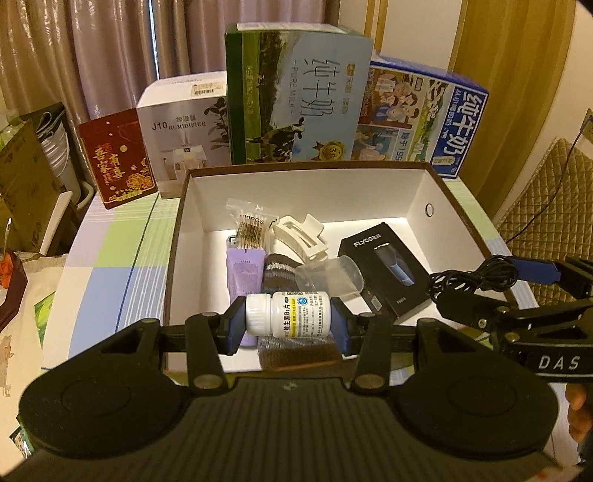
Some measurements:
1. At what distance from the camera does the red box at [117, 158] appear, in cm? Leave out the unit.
37.2
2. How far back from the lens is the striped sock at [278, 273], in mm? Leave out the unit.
316
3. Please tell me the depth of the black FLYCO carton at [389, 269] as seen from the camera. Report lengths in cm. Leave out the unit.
32.4
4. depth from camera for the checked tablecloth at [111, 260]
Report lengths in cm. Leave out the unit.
35.8
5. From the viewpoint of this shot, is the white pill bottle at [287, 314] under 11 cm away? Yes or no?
no
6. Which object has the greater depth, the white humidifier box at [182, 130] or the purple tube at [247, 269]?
white humidifier box
